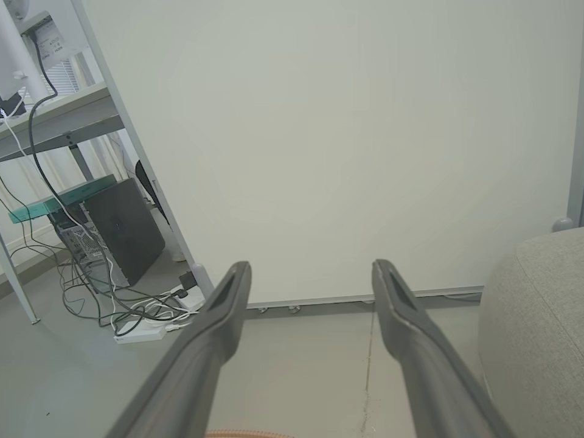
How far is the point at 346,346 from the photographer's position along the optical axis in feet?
2.528

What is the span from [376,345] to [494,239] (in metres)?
0.385

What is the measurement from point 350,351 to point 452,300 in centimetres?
33.6

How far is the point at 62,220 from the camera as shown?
1294 millimetres

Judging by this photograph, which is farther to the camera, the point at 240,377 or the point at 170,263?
the point at 170,263

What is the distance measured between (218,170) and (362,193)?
360mm

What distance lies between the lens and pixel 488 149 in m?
0.612

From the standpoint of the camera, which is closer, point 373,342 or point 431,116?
point 431,116

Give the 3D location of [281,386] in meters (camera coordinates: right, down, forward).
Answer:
(-0.027, 0.398, 0.713)

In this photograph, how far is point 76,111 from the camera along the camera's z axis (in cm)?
76.4

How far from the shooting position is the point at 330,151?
68.2cm

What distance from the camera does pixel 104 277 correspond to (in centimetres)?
140.4

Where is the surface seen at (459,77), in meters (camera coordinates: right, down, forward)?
(0.325, -0.276, 0.567)

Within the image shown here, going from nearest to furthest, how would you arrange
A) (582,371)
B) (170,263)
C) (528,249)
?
(582,371), (528,249), (170,263)

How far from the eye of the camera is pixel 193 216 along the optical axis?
839mm

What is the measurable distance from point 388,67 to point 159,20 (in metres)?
0.484

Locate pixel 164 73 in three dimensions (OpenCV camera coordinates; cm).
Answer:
(-28.7, -32.5, 67.9)

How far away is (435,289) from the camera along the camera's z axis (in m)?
0.781

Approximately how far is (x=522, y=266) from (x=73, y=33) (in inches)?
41.85

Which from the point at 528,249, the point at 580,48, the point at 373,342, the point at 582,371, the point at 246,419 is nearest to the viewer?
the point at 582,371

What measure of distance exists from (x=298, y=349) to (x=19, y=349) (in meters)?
1.175

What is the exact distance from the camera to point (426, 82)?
58.3cm
